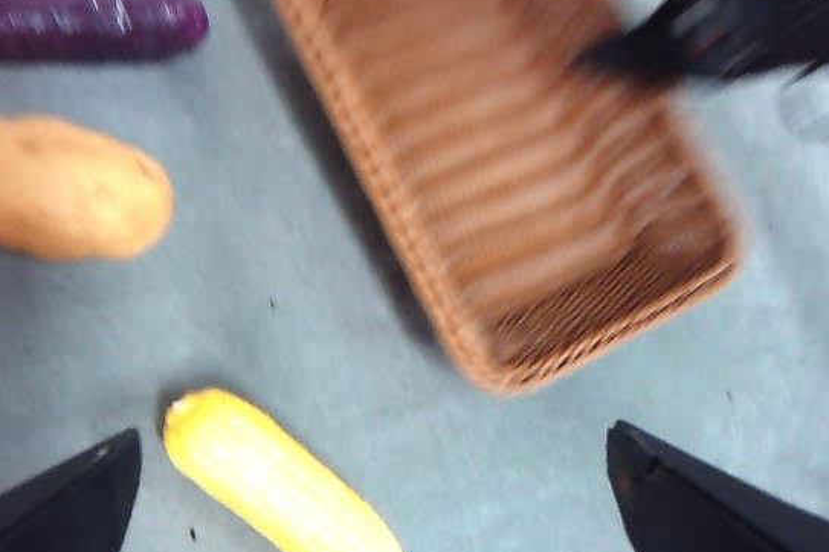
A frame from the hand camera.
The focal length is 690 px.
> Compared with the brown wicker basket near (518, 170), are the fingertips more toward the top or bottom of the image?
The fingertips are nearer the bottom of the image than the brown wicker basket near (518, 170).
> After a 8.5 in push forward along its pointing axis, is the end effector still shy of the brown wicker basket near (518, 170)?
Yep
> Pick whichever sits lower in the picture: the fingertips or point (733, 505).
In the picture, point (733, 505) appears lower than the fingertips.
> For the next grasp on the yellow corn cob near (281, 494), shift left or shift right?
Should be left.
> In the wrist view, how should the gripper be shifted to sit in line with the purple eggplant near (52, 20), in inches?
6.2 in left and 3.3 in up.
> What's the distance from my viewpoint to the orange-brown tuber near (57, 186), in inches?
The depth is 11.4 in.
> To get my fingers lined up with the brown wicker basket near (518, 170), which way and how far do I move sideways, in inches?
3.8 in right.
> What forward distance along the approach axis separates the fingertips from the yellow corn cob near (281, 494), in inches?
About 5.5 in along the axis.
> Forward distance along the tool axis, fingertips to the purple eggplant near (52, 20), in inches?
10.0 in in the pointing direction.
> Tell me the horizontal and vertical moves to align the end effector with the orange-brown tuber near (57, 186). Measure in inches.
5.2 in left and 0.7 in up should do it.
